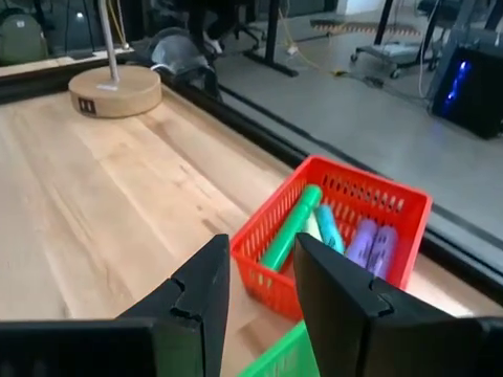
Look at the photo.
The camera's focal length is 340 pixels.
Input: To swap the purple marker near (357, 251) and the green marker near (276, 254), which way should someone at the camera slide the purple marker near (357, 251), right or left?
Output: left
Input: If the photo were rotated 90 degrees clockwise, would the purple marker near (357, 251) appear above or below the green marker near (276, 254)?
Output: below
